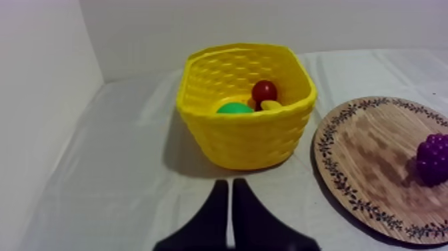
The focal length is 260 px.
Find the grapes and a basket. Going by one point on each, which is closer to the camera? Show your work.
Grapes: at (435, 159), depth ≈ 26.0 cm
Basket: at (247, 143), depth ≈ 31.7 cm
Compare the depths: 26.0 < 31.7
Closer to the camera: grapes
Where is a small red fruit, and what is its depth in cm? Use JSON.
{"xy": [265, 90], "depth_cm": 46.0}
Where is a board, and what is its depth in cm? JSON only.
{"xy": [373, 161], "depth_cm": 32.5}
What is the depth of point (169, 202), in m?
0.338
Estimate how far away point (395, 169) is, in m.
0.304
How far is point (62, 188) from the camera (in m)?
0.379
